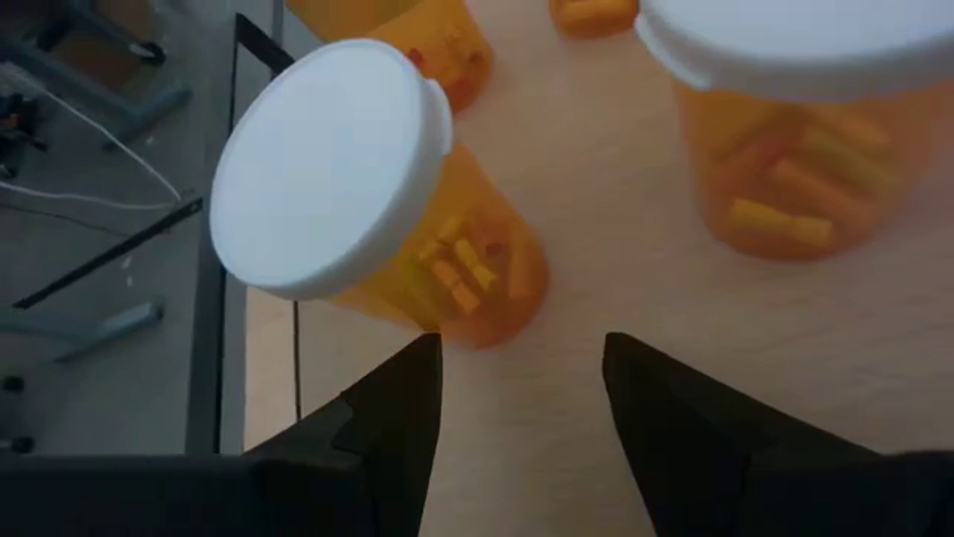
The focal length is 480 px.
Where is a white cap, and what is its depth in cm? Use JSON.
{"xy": [343, 136], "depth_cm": 7.2}
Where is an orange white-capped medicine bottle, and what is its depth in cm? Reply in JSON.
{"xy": [365, 223], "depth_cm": 6.5}
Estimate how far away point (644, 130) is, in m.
0.123
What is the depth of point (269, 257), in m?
0.070
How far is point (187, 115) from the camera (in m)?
2.408
